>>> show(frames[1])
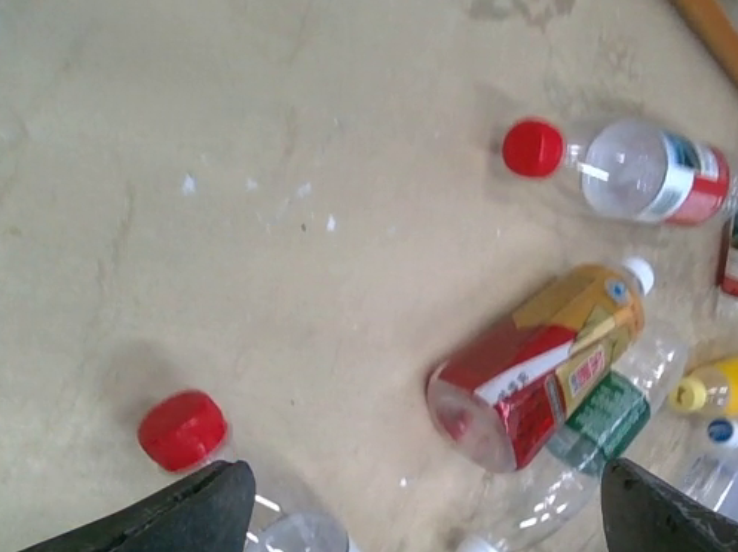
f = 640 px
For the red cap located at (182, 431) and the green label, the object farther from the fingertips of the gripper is the green label.
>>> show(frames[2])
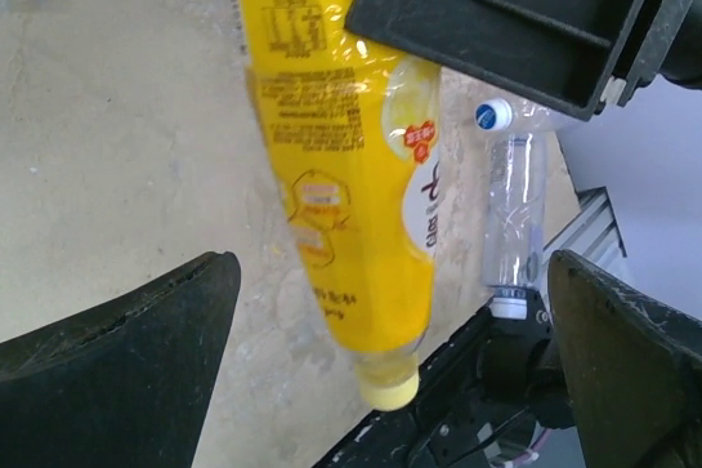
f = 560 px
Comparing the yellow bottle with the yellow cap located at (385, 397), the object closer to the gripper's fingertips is the yellow bottle.
